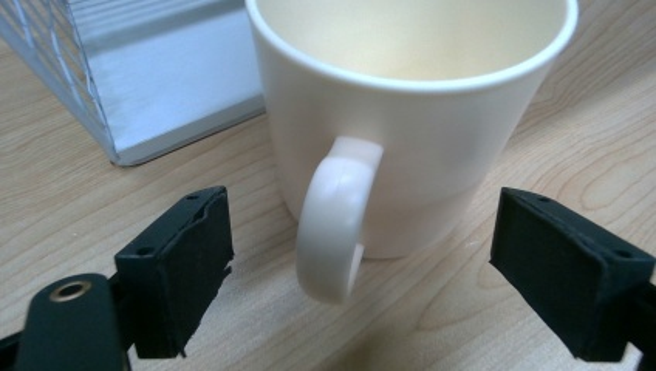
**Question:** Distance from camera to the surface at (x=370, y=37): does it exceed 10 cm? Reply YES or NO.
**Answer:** YES

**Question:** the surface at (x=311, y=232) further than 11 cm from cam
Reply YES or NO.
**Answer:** NO

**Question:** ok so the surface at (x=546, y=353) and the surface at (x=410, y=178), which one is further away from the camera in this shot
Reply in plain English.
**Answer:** the surface at (x=546, y=353)

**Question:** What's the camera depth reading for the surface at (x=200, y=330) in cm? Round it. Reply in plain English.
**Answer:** Roughly 13 cm.

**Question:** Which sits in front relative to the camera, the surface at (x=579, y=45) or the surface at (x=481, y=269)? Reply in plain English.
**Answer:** The surface at (x=481, y=269), it seems.

